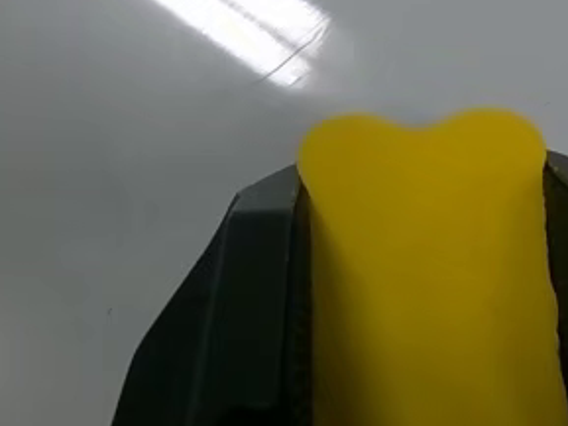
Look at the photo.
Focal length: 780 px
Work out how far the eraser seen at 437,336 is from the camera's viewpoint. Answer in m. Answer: about 0.088 m
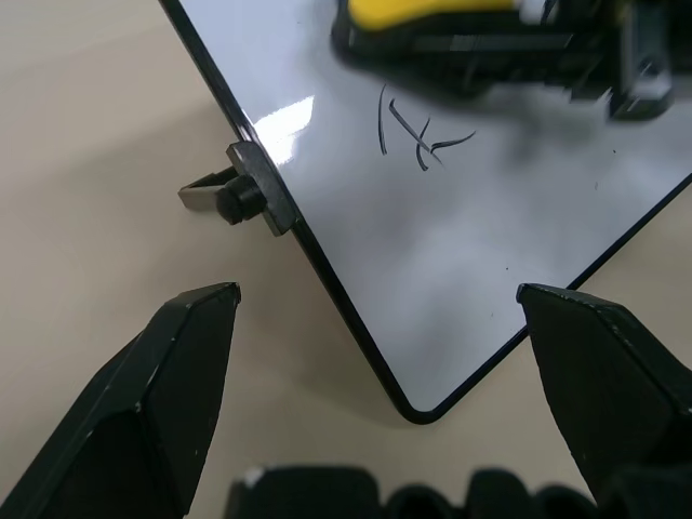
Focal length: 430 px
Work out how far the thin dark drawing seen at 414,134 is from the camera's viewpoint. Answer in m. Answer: about 0.158 m
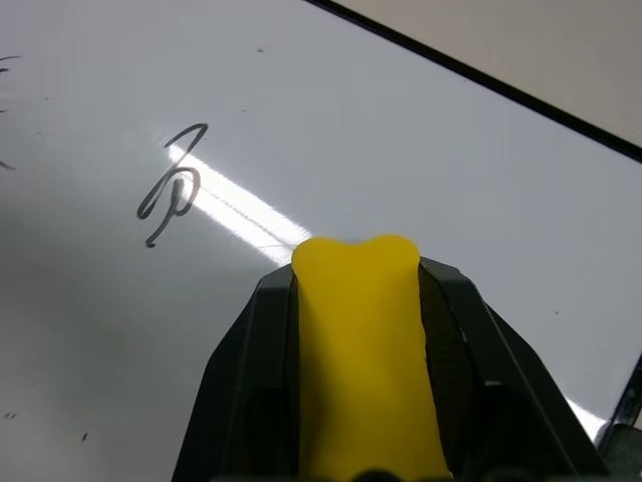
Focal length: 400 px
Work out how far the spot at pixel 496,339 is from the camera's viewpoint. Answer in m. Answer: about 0.067 m
